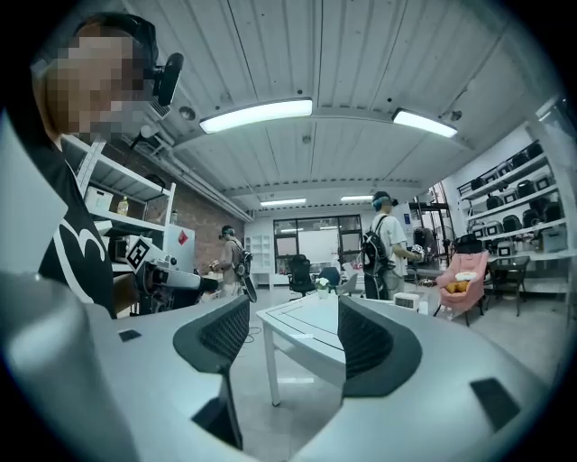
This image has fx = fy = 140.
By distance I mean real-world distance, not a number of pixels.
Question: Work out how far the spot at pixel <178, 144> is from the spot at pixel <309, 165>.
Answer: 7.9 ft.

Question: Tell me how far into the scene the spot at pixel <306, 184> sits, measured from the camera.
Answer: 10.9 ft.

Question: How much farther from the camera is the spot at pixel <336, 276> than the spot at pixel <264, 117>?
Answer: 4.5 ft.

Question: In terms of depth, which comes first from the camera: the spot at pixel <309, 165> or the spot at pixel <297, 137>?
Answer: The spot at pixel <297, 137>.

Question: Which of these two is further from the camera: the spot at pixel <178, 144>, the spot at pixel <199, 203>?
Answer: The spot at pixel <199, 203>.

